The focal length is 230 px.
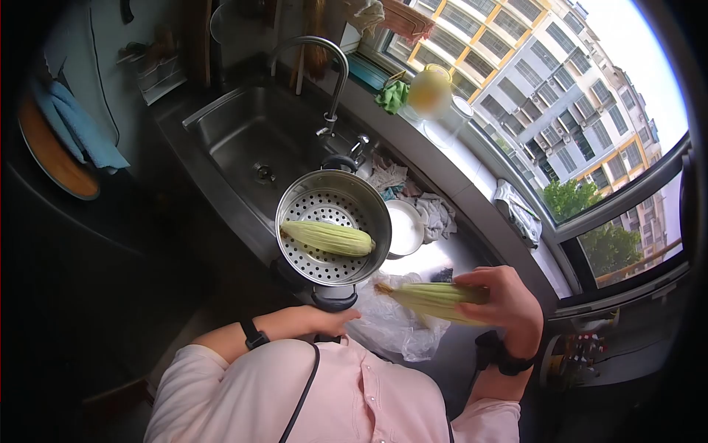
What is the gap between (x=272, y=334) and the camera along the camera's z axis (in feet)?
1.002

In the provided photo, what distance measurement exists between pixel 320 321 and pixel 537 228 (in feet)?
2.571

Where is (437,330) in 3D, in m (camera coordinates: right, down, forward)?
(0.224, 0.314, 0.498)

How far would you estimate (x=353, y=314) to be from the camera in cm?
43.4

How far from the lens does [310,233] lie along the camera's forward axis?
0.463 meters

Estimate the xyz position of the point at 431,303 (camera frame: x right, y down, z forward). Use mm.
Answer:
(124, 145, 315)

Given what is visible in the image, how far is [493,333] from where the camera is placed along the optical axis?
249mm

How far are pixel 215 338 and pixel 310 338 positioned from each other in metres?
0.162

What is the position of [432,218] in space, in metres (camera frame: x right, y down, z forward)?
(0.260, 0.030, 0.691)

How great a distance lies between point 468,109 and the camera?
0.549m

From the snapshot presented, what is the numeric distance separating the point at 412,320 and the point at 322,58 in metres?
0.817

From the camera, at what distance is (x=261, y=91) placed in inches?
34.92

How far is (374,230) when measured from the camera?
536 mm

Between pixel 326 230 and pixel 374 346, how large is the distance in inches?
13.96

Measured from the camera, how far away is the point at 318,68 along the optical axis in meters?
0.627

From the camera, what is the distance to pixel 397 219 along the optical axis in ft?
2.263
